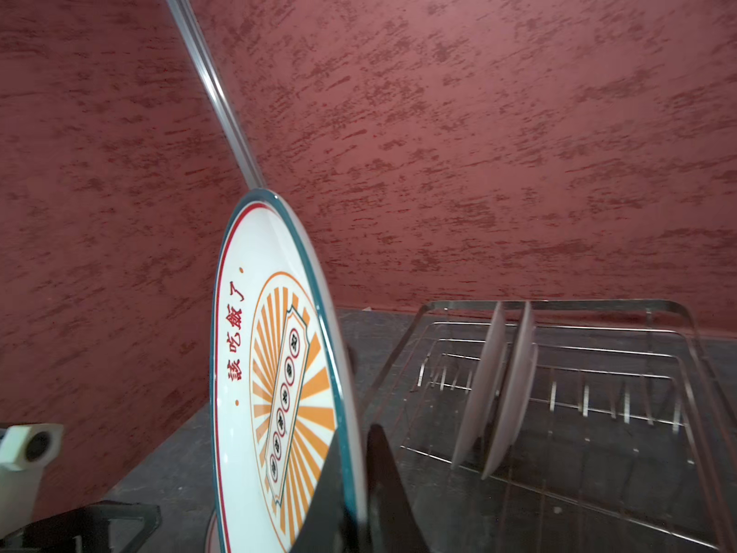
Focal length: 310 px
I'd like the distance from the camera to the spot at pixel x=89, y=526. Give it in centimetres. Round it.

about 27 centimetres

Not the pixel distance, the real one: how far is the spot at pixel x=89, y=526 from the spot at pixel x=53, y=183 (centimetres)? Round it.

about 55 centimetres

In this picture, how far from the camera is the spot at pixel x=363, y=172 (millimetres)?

about 634 millimetres

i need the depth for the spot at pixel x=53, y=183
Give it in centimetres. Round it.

about 53 centimetres

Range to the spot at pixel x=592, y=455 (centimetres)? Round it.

about 36 centimetres

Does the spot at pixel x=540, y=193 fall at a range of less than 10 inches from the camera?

no

